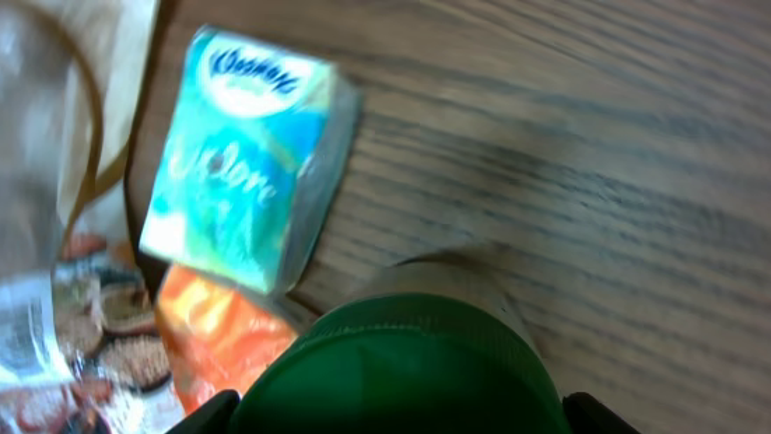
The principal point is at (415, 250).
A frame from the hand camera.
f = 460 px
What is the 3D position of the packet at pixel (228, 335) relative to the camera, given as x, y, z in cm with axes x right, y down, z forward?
(-6.0, 2.7, 14.6)

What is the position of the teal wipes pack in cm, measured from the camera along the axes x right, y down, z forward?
(-4.4, -4.1, 13.4)

